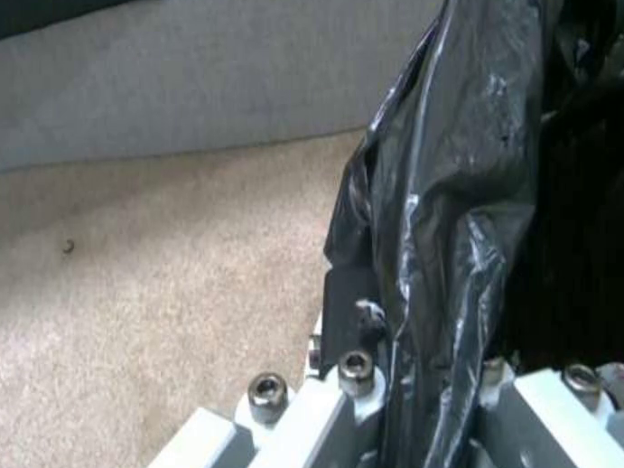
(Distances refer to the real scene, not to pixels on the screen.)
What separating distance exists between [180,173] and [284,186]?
0.454ft

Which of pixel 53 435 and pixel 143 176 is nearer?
pixel 53 435

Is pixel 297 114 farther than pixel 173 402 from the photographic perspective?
Yes

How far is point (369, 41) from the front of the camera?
1.543 feet

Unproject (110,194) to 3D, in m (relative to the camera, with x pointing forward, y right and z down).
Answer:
(0.551, -0.248, -0.036)

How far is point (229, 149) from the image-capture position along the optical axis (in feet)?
1.830

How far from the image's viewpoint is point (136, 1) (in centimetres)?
43.6

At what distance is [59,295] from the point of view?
1.593 ft

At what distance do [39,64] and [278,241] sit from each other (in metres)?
0.299

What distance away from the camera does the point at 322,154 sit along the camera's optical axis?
1.744 ft

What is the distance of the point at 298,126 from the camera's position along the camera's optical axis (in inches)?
21.12

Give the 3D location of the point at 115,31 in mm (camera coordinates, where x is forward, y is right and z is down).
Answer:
(456, -200, -155)

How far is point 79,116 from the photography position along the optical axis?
1.751 ft

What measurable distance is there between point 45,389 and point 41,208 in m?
0.207

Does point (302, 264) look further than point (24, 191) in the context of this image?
No

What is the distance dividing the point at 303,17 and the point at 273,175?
142 mm

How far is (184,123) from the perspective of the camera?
0.535 metres

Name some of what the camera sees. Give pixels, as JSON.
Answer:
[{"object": "crinkly black bag", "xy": [461, 186]}]
